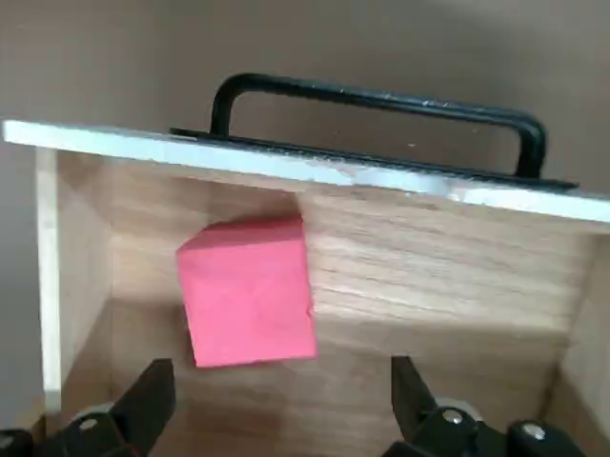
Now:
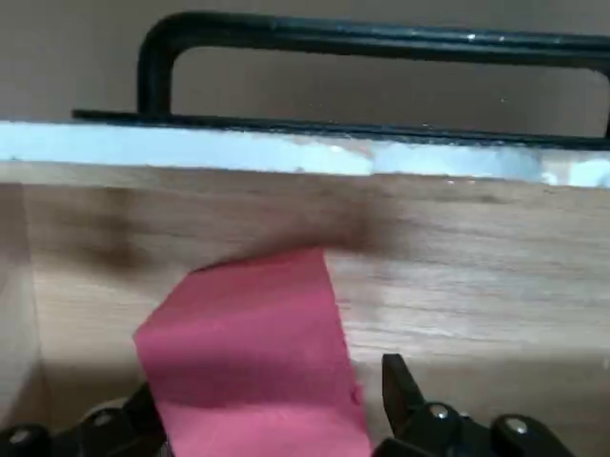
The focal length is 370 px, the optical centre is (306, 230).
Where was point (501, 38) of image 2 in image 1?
[445, 105]
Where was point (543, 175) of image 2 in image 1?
[451, 195]
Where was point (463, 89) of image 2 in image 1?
[443, 118]
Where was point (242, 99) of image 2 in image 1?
[266, 112]
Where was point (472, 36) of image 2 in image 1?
[426, 102]
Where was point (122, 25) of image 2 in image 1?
[177, 46]
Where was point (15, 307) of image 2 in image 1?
[102, 253]
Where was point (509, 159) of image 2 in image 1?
[436, 183]
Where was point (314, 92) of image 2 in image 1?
[324, 111]
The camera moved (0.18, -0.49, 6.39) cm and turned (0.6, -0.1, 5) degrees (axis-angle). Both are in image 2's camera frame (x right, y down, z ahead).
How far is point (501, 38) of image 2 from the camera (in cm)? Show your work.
In image 1: (445, 105)
Lens distortion: small
Without the rotation = (445, 105) rotated by (-0.6, 0.1, -5) degrees = (434, 98)
Disparity in x = 434 - 501 = -67 px
Pixels from centre = 434 - 306 = 128 px
Depth = (focal length * move right - pixels from centre * move ahead) / disparity = (370 * 0.18 - 128 * 6.39) / (-67) = (66.6 - 817.92) / (-67) = -751.32 / (-67) = 11.2 cm
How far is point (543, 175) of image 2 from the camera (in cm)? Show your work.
In image 1: (451, 195)
Lens distortion: small
Without the rotation = (451, 195) rotated by (-0.6, 0.1, -5) degrees = (448, 186)
Disparity in x = 448 - 543 = -95 px
Pixels from centre = 448 - 306 = 142 px
Depth = (focal length * move right - pixels from centre * move ahead) / disparity = (370 * 0.18 - 142 * 6.39) / (-95) = (66.6 - 907.38) / (-95) = -840.78 / (-95) = 8.9 cm
